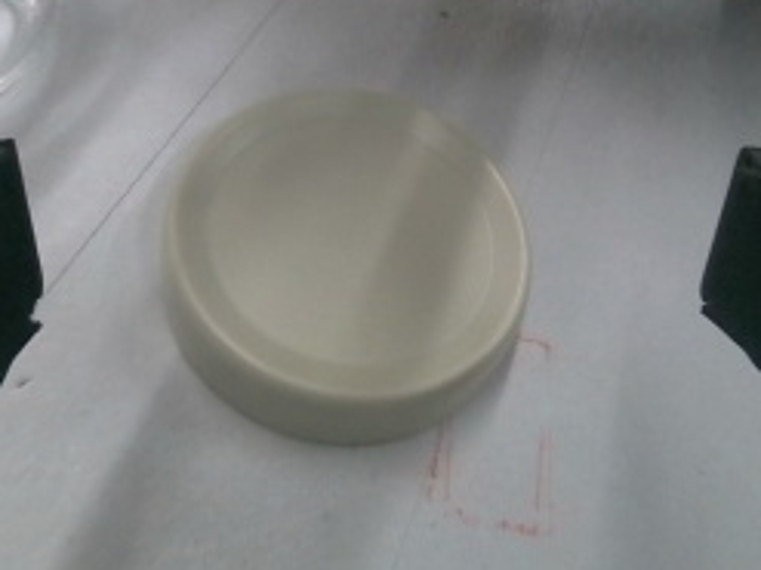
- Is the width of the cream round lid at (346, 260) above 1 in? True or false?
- true
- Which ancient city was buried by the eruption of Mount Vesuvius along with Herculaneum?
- Pompeii
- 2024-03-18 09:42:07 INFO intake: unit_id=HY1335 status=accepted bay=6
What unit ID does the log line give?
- HY1335
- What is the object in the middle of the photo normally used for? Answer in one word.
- Covering
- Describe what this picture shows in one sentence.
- A round, cream-coloured lid lies on a pale surface, with dark gripper fingers at the left and right edges.
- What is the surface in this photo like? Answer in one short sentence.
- It is a flat, whitish surface with some faint red marks and a thin dark line.
